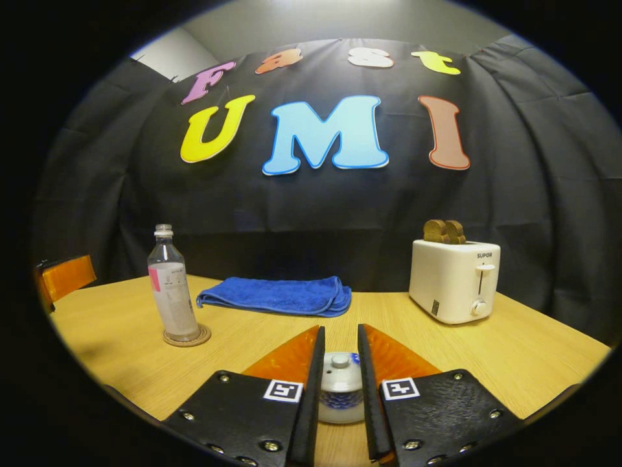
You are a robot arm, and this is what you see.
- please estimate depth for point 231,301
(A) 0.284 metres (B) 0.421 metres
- (B) 0.421 metres
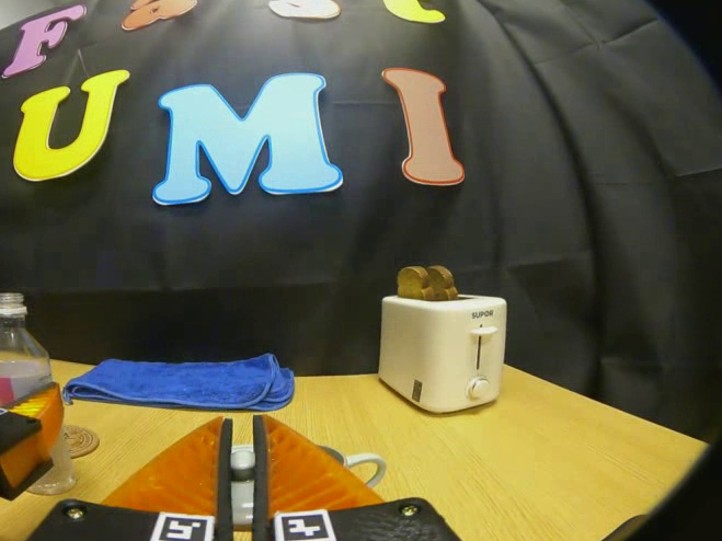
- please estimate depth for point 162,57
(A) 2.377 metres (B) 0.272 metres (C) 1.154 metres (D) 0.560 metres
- (D) 0.560 metres
